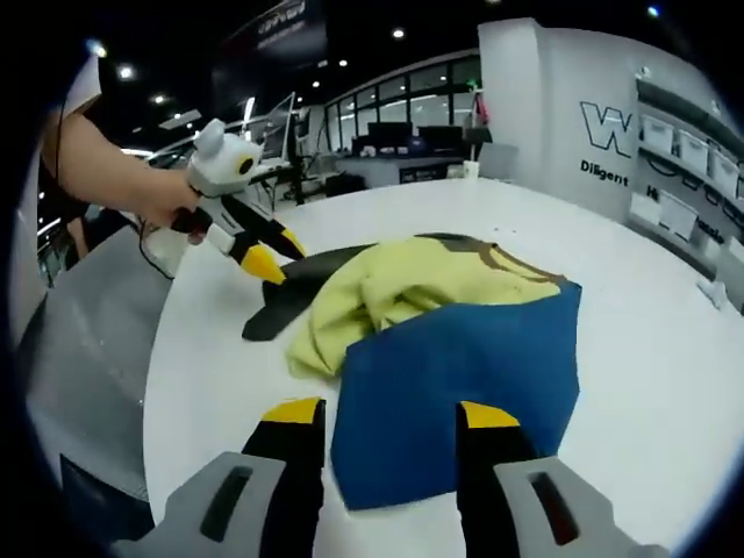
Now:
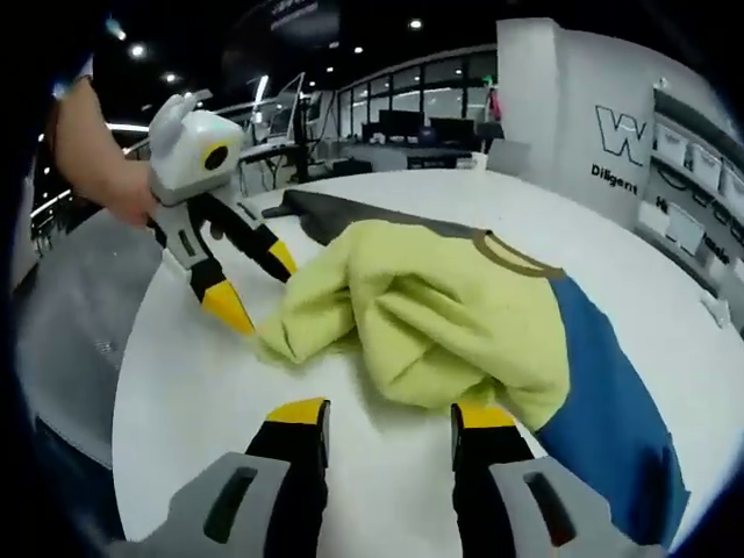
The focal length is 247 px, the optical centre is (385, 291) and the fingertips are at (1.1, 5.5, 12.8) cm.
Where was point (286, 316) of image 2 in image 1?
[315, 335]
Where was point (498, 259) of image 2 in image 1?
[502, 270]
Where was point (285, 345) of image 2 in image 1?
[319, 361]
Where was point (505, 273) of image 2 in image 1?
[508, 283]
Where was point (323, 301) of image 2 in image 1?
[346, 318]
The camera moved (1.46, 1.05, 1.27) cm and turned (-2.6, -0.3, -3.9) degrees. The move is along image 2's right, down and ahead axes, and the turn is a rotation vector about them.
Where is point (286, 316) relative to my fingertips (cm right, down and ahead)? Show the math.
In image 1: (315, 335)
Lens distortion: too large to triangulate
Estimated depth ≈ 16.1 cm
Right of the camera ≈ -6.8 cm
Down from the camera ≈ 1.7 cm
From the fingertips = (right, down, depth) - fingertips = (-6.8, 1.7, 16.1) - (1.1, 5.5, 12.8) = (-7.9, -3.8, 3.3) cm
Between the fingers? no
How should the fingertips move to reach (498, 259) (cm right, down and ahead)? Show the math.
In image 1: (502, 270)
Lens distortion: small
Without the rotation = (502, 270) rotated by (2.6, 0.3, 3.9) degrees = (506, 267)
Disparity in x = 506 - 498 = 8 px, too small to triangulate
Estimated depth ≈ 27.6 cm
Right of the camera ≈ 13.6 cm
Down from the camera ≈ -3.8 cm
From the fingertips = (right, down, depth) - fingertips = (13.6, -3.8, 27.6) - (1.1, 5.5, 12.8) = (12.5, -9.3, 14.8) cm
Between the fingers? no
